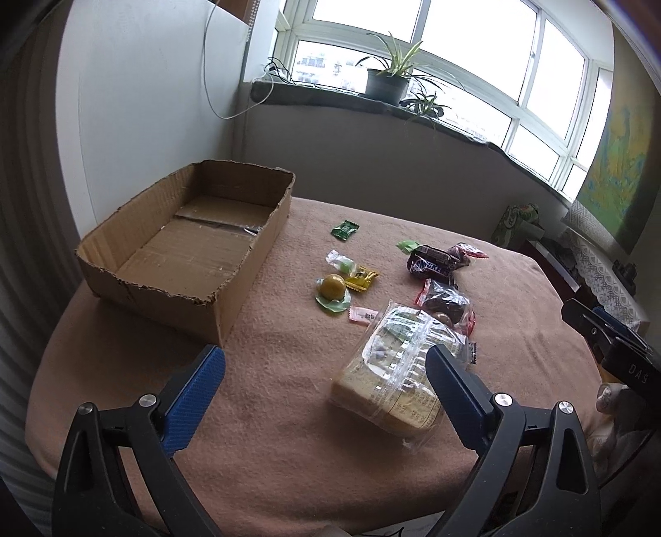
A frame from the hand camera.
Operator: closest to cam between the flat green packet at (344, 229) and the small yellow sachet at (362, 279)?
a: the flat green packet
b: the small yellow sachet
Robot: b
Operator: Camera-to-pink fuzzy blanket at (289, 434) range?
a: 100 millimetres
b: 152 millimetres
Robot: b
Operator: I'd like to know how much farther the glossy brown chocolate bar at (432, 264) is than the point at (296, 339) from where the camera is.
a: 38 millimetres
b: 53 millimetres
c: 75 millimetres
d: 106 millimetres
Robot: d
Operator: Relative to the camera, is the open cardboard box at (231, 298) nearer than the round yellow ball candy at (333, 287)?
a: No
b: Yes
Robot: b
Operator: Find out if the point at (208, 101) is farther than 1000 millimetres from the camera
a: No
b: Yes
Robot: a
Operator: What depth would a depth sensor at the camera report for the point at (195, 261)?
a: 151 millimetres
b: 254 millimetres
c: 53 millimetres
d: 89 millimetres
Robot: b
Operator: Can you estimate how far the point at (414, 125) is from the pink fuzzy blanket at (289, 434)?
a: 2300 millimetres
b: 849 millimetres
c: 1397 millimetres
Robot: b
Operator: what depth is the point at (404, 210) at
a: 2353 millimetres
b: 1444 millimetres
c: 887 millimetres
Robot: c
